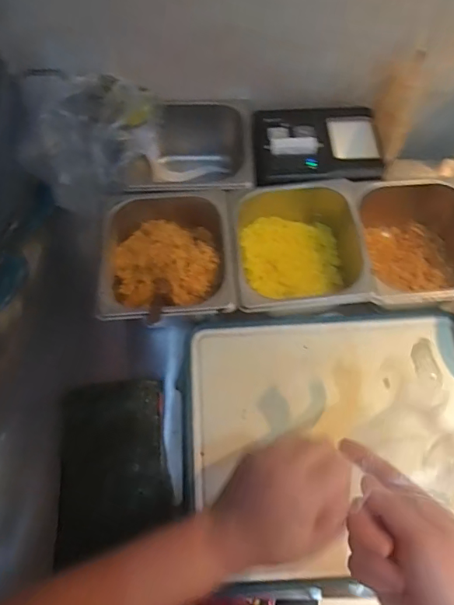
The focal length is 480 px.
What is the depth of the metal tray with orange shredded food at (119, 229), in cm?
61.8
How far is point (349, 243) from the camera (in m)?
0.58
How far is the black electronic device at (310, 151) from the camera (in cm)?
65.0
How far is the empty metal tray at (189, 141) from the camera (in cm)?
70.8
